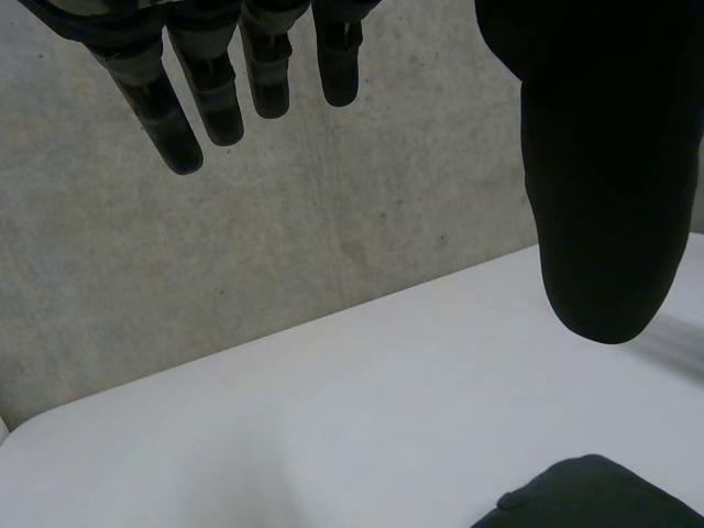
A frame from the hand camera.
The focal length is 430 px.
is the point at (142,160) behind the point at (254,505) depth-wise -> Yes.
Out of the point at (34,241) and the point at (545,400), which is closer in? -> The point at (545,400).
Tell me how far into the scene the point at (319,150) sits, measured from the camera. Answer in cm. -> 71.2 cm.
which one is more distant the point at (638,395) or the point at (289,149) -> The point at (289,149).
